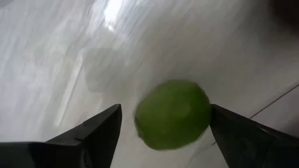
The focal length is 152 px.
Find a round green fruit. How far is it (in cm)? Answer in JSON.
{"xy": [173, 114], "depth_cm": 10.5}
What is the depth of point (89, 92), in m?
0.129
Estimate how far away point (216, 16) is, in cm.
11.2
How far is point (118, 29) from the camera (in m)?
0.112
